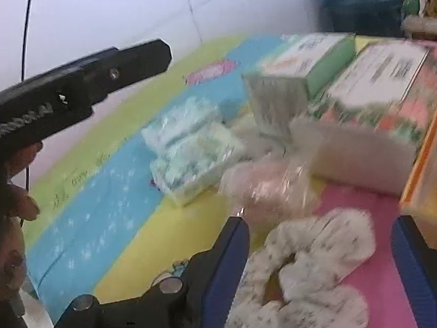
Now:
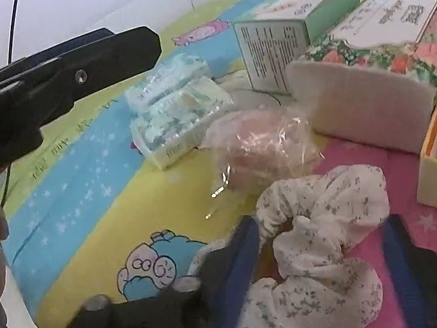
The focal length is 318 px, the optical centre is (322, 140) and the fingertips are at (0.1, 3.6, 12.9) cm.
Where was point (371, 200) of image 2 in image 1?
[359, 239]
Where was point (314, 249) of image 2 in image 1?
[311, 279]
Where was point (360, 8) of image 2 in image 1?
[355, 62]
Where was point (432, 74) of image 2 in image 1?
[413, 131]
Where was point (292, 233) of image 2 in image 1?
[294, 265]
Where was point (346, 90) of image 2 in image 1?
[340, 144]
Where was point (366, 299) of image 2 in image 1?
[354, 319]
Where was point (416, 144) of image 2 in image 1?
[399, 192]
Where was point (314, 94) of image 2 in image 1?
[313, 145]
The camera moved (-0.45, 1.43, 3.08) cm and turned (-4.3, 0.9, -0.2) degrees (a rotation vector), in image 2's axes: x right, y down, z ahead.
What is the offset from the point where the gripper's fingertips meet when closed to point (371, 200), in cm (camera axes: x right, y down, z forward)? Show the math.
Same point in image 1: (359, 239)
Lens distortion: small
Without the rotation = (359, 239) rotated by (4.3, -0.9, 0.2) degrees = (353, 213)
Shift in x = 353 − 371 = -18 px
Pixels from centre = 353 − 322 = 31 px
Depth = (focal length × move right − pixels from centre × move ahead) ÷ shift = (318 × (-0.45) − 31 × 3.08) ÷ (-18) = (-143.1 − 95.48) ÷ (-18) = -238.58 ÷ (-18) = 13.3 cm
Right of the camera = (x − centre x) × depth ÷ focal length = (371 − 322) × 13.3 ÷ 318 = 2.0 cm
Down from the camera = (y − centre y) × depth ÷ focal length = (200 − 140) × 13.3 ÷ 318 = 2.5 cm
From the fingertips = (right, down, depth) − fingertips = (2.0, 2.5, 13.3) − (0.1, 3.6, 12.9) = (1.9, -1.1, 0.4) cm
Between the fingers? maybe
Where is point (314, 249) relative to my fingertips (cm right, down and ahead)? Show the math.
Same point in image 1: (311, 279)
Lens distortion: too large to triangulate
Estimated depth ≈ 12.1 cm
Right of the camera ≈ -0.3 cm
Down from the camera ≈ 4.3 cm
From the fingertips = (right, down, depth) − fingertips = (-0.3, 4.3, 12.1) − (0.1, 3.6, 12.9) = (-0.4, 0.7, -0.8) cm
Between the fingers? yes
